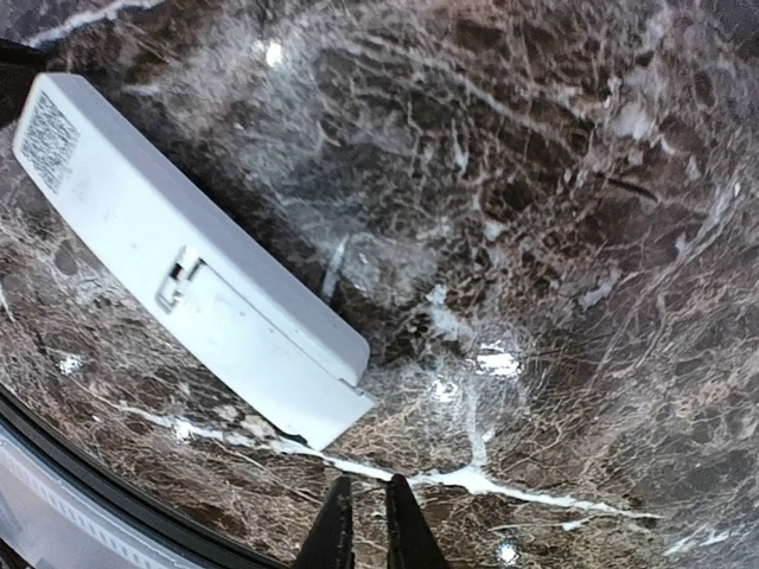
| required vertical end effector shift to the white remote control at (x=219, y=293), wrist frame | 1.6 inches up |
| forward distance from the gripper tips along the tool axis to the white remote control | 1.2 inches |
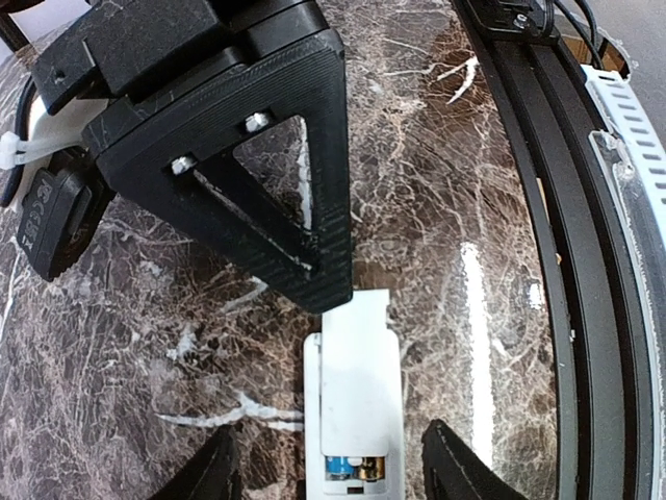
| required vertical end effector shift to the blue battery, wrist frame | 1.1 inches down |
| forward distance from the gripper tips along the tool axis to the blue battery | 0.3 inches |
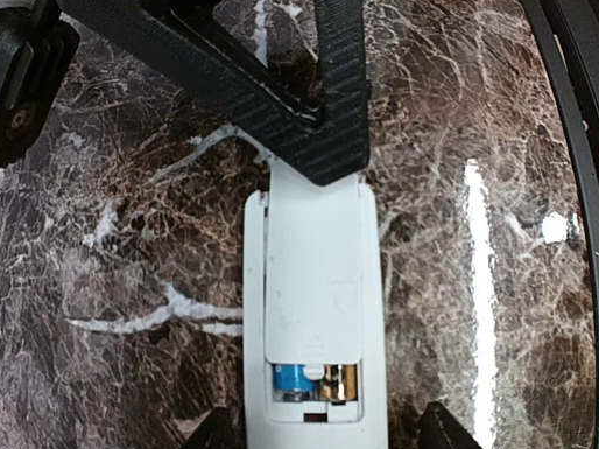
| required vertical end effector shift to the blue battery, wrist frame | 0.5 inches up |
